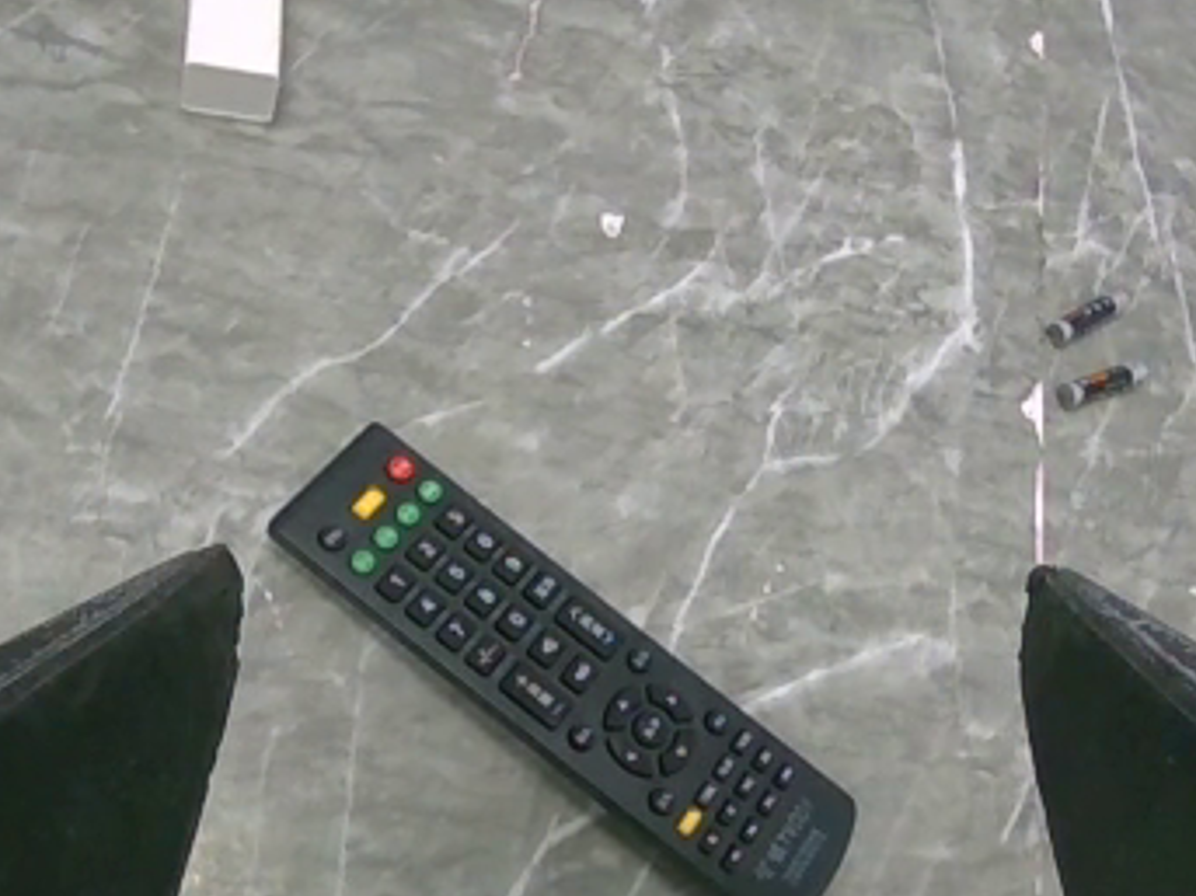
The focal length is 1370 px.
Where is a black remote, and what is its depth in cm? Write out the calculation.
Position in the image: (604, 702)
Opposite edges: (319, 475), (828, 881)
Size in pixels = sqrt((828 - 319)^2 + (881 - 475)^2) = 651 px
Actual size: about 18.5 cm
Distance from the camera = focal length * actual size / size in pixels = 1370 * 18.5 / 651 = 38.9 cm
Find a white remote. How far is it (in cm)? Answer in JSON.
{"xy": [235, 40], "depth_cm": 43.3}
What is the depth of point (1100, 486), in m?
0.521
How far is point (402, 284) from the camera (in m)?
0.446
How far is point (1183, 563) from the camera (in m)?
0.520
